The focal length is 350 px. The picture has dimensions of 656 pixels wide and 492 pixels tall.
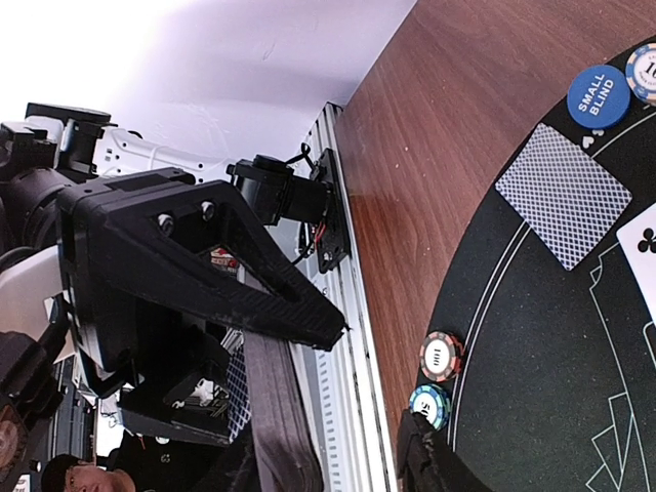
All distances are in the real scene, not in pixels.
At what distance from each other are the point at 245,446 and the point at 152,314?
0.084 meters

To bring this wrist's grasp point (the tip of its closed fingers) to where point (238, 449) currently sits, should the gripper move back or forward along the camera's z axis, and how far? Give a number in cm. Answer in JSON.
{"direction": "back", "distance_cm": 2.3}

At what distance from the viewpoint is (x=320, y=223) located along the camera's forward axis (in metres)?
0.492

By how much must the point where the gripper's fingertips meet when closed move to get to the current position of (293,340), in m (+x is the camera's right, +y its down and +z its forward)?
(-0.013, -0.027, 0.003)

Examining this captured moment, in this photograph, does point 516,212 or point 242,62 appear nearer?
point 516,212

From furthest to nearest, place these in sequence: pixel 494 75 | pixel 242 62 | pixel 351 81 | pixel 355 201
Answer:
1. pixel 351 81
2. pixel 242 62
3. pixel 355 201
4. pixel 494 75

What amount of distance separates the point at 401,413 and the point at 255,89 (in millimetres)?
547

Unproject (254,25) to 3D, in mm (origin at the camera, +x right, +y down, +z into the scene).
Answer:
(-123, -342, 463)

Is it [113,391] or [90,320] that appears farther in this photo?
[113,391]

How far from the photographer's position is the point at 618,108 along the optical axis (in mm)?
153

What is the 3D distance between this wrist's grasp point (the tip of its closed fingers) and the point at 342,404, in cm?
31.1

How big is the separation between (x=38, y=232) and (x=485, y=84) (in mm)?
341

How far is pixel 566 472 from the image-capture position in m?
0.144

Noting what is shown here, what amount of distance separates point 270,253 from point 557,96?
231mm

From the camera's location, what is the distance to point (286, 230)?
62.3 centimetres

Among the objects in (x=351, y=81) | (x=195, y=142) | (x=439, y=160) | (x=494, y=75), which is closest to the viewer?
(x=494, y=75)

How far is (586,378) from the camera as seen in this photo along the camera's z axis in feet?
0.503

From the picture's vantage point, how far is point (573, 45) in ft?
0.615

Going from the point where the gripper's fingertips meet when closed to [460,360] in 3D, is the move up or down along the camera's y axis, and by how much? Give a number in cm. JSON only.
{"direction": "down", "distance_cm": 3.3}

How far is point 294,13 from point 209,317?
52.3cm

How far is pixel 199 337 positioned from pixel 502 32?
0.343 meters

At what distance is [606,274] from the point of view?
15.7 centimetres

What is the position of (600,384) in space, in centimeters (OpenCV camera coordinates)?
(15.1, 8.0, 14.5)

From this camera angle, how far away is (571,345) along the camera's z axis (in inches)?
6.61

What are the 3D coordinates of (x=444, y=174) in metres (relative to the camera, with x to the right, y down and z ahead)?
(0.102, -0.063, 0.305)

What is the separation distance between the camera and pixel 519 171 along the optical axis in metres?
0.226

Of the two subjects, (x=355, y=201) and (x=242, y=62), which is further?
(x=242, y=62)
